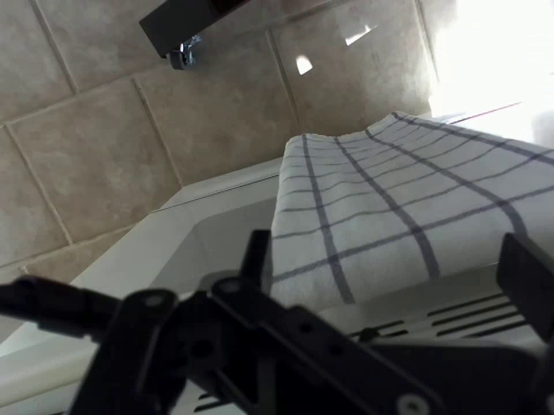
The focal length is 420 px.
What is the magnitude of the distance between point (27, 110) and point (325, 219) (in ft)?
3.252

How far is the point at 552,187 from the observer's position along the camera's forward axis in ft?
0.594

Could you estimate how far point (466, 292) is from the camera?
223mm

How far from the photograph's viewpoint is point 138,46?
3.102 feet

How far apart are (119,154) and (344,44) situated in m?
0.573

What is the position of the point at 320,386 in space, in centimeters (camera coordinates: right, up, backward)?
(0.8, -3.3, -7.8)

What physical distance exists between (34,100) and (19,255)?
1.291 ft

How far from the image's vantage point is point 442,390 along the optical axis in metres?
0.081

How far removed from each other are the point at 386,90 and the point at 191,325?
0.901 meters

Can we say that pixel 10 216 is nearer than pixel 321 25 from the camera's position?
No

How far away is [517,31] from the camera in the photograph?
86.2 cm

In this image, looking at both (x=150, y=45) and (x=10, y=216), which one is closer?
(x=150, y=45)

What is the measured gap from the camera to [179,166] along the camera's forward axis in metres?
1.019

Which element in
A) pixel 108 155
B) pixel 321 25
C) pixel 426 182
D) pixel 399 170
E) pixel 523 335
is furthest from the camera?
pixel 108 155

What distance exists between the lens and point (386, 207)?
227 mm

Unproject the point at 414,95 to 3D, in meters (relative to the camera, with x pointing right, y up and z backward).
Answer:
(0.303, 0.249, -0.919)

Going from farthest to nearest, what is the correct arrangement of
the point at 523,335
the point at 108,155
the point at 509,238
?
the point at 108,155, the point at 523,335, the point at 509,238

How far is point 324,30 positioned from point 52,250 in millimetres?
848

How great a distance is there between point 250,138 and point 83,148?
0.391 meters

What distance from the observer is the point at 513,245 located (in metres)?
0.147

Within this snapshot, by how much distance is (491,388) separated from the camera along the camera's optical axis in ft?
0.268

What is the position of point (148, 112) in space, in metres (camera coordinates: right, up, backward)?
(-0.292, 0.218, -0.987)

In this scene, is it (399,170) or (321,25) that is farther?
(321,25)
